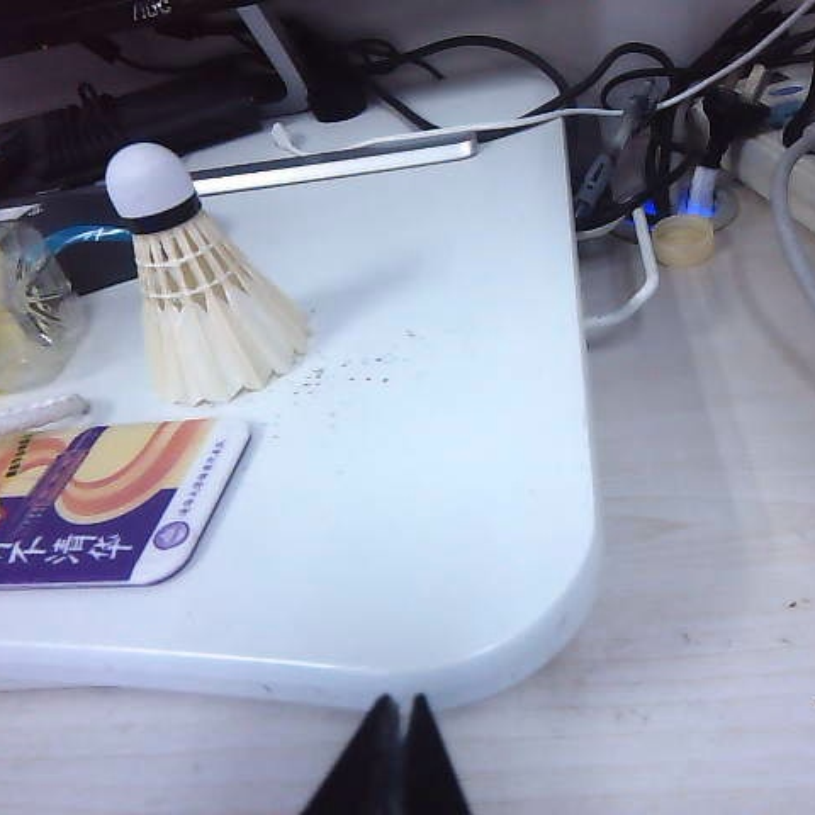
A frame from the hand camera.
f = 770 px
Straight-line range from the fingertips to the bottle @ <4, 309>: 27.3 cm.
